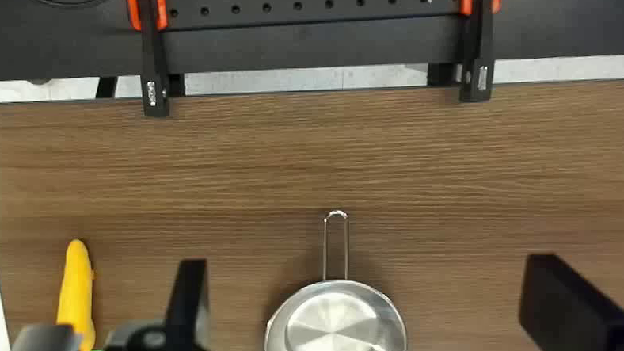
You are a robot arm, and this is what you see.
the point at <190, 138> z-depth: 514 mm
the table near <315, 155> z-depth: 524 mm
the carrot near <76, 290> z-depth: 499 mm
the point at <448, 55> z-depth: 507 mm
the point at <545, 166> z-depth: 539 mm
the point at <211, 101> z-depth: 508 mm
